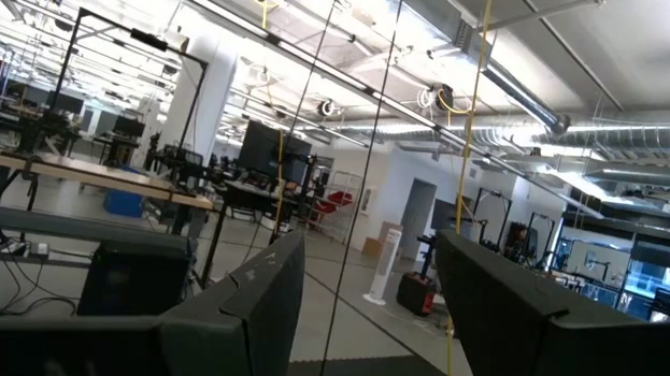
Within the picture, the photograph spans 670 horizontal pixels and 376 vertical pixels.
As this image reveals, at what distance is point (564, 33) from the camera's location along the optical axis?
119.54 inches

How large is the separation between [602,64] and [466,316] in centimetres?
424.1

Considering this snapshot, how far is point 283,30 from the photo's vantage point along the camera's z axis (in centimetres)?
407.9

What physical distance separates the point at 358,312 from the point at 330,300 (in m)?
0.303

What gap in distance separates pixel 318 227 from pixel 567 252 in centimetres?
375.9

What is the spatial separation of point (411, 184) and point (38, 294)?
185.79 inches

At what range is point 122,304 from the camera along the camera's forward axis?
1.865 meters

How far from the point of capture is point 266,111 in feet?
16.178

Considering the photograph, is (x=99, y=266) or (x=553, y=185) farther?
(x=553, y=185)

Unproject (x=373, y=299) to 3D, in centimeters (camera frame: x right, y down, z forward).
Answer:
(45.0, 129.6, 403.3)

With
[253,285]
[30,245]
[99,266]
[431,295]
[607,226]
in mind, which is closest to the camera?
[253,285]

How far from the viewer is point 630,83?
342.0 cm

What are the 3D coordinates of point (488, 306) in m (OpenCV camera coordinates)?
(0.034, 0.026, 0.076)

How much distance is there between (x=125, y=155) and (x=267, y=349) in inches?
144.99

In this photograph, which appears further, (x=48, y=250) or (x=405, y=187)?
(x=405, y=187)

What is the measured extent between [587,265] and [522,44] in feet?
11.468

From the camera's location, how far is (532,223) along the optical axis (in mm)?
5110

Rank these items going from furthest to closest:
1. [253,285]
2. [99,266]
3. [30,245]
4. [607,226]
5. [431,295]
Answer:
1. [607,226]
2. [431,295]
3. [30,245]
4. [99,266]
5. [253,285]

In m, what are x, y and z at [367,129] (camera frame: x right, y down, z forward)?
(0.485, -0.882, 5.265)

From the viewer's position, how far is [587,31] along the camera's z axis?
293.4 centimetres

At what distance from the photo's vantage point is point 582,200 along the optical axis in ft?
16.789

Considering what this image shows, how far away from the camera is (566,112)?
431.2cm

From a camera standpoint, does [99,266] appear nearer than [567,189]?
Yes
